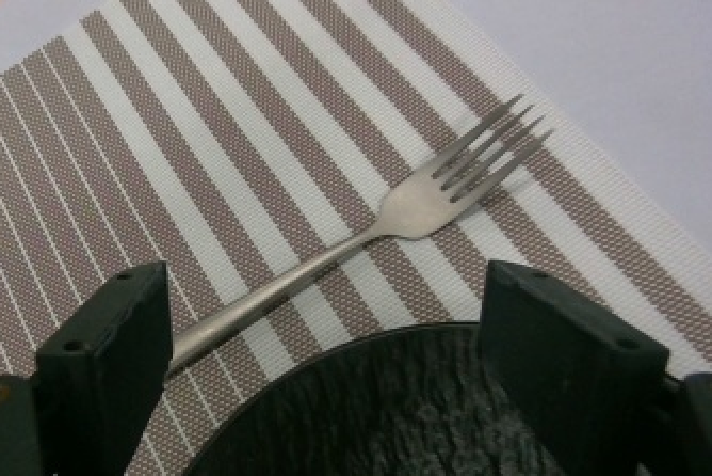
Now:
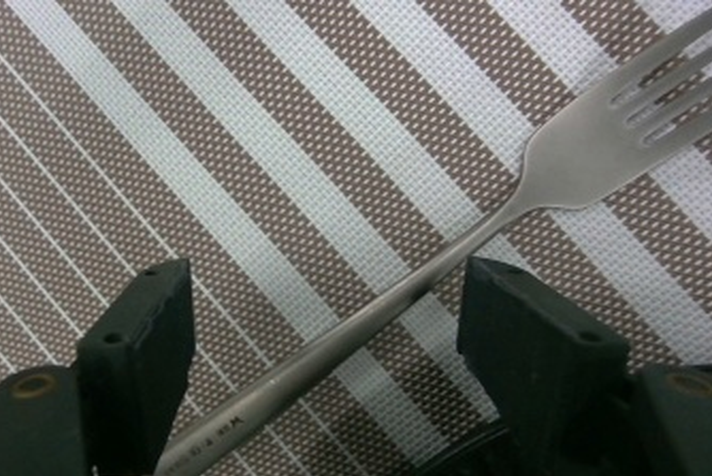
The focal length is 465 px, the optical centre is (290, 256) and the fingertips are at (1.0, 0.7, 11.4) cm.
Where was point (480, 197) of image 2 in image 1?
[354, 226]
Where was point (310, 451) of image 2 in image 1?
[223, 408]
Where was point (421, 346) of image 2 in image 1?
[303, 321]
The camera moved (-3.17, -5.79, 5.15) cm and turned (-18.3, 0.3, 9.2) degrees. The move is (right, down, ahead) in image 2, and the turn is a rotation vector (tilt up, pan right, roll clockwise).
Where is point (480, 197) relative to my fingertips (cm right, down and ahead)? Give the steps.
In image 1: (354, 226)
Lens distortion: small
With the camera's turn undone = (354, 226) rotated by (18.3, -0.3, -9.2) degrees = (338, 58)
Disparity in x = 338 - 480 = -142 px
Pixels from centre = 338 - 290 = 48 px
Depth = (focal length * move right - pixels from centre * move ahead) / disparity = (465 * (-3.17) - 48 * 5.15) / (-142) = (-1474.05 - 247.2) / (-142) = -1721.25 / (-142) = 12.1 cm
Right of the camera = (x - centre x) * depth / focal length = (480 - 290) * 12.1 / 465 = 4.9 cm
Down from the camera = (y - centre y) * depth / focal length = (197 - 256) * 12.1 / 465 = -1.5 cm
From the fingertips = (right, down, depth) - fingertips = (4.9, -1.5, 12.1) - (1.0, 0.7, 11.4) = (3.9, -2.2, 0.7) cm
If I closed now, would that point be between the fingertips? no
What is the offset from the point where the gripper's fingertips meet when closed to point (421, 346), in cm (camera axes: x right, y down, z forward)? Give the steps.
In image 1: (303, 321)
Lens distortion: small
With the camera's turn undone = (303, 321) rotated by (18.3, -0.3, -9.2) degrees = (299, 169)
Disparity in y = 169 - 346 = -177 px
Pixels from centre = 169 - 256 = -87 px
Depth = (focal length * move down - pixels from centre * move ahead) / disparity = (465 * (-5.79) - (-87) * 5.15) / (-177) = (-2692.35 - (-448.05)) / (-177) = -2244.3 / (-177) = 12.7 cm
Right of the camera = (x - centre x) * depth / focal length = (421 - 290) * 12.7 / 465 = 3.6 cm
Down from the camera = (y - centre y) * depth / focal length = (346 - 256) * 12.7 / 465 = 2.5 cm
From the fingertips = (right, down, depth) - fingertips = (3.6, 2.5, 12.7) - (1.0, 0.7, 11.4) = (2.6, 1.8, 1.3) cm
If I closed now, would that point be between the fingertips? no
